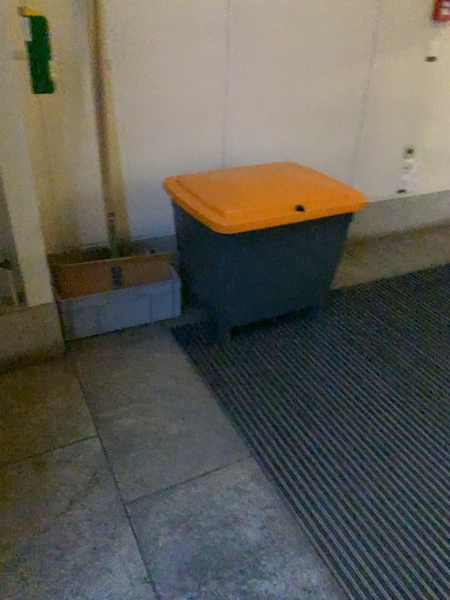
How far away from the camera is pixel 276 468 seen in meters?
1.79

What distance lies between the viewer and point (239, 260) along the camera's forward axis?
6.98 feet

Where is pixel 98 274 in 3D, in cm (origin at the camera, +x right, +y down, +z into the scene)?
(-61, -9, 242)

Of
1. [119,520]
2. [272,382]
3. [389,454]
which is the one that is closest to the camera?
[119,520]

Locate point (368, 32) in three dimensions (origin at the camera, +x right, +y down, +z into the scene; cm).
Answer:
(79, -142, 272)

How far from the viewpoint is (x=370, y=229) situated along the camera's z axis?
138 inches

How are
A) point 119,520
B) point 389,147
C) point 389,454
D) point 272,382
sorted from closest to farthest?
point 119,520 < point 389,454 < point 272,382 < point 389,147

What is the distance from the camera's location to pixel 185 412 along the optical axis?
6.62 feet

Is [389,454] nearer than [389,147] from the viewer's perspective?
Yes

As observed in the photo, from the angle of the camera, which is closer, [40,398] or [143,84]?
[40,398]

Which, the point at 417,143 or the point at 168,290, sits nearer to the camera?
the point at 168,290

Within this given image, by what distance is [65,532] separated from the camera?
5.06 ft

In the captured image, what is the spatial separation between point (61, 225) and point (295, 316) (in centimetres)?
128

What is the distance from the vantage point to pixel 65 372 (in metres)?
2.19

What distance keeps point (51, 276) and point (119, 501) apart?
1.03 metres

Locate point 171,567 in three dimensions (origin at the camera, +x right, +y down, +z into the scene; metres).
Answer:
(-0.16, 0.80, 1.46)

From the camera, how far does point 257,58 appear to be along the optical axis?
2521 mm

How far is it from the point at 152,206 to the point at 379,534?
6.16ft

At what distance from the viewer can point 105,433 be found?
1.90 meters

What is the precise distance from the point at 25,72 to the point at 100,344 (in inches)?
48.6

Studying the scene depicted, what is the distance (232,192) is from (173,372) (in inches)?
33.3

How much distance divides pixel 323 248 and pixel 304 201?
0.28 meters

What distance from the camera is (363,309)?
2746mm
